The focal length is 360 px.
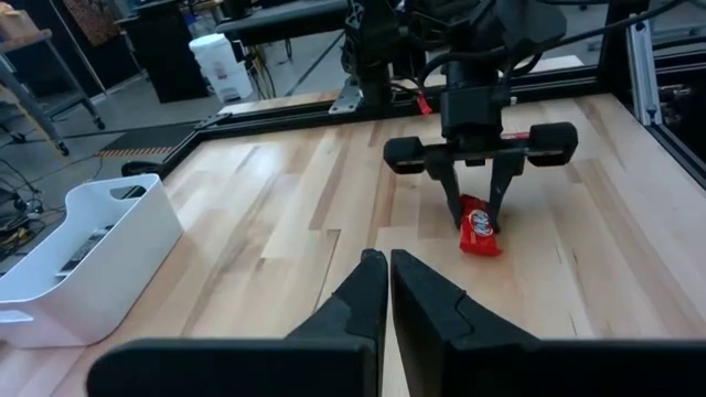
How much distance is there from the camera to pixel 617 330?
255mm

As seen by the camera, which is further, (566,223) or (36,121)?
(36,121)

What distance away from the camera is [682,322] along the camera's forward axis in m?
0.250

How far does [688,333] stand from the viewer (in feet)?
0.800

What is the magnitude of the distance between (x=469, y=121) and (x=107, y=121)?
15.987 feet

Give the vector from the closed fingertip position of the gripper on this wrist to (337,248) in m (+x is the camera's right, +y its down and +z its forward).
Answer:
(-0.031, 0.032, 0.278)

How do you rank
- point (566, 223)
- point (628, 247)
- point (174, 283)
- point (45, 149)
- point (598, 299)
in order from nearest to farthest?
point (598, 299) → point (628, 247) → point (566, 223) → point (174, 283) → point (45, 149)

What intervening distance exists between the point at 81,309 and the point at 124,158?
132.55 inches

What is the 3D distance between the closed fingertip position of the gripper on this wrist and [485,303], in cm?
22.1

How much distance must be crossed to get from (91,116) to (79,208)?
15.874ft

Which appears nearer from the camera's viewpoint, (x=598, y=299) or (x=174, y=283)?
(x=598, y=299)

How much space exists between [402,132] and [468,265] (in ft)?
0.957

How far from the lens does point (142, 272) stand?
0.399 meters

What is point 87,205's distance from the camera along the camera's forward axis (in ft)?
1.535

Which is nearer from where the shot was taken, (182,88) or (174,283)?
(174,283)

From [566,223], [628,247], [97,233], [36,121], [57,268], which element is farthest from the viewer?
[36,121]

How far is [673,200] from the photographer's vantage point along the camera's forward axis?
0.340 m

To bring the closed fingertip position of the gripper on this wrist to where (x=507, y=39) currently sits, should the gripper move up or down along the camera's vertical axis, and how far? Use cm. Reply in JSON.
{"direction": "up", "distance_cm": 16.2}

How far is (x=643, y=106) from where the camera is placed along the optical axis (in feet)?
1.486

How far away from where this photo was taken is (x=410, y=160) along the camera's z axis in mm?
388

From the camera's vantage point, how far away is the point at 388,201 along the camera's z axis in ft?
1.428

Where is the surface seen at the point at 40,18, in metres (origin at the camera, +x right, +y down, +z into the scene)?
(-3.282, -1.908, 3.682)

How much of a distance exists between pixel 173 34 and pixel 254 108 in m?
3.714

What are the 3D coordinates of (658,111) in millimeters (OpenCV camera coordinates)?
(380, -113, 444)

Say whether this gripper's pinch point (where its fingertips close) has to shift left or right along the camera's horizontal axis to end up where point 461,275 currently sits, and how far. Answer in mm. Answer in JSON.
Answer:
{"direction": "right", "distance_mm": 86}

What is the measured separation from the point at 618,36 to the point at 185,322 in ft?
2.115

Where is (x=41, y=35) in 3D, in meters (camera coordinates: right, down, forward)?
(-2.876, -1.517, 3.235)
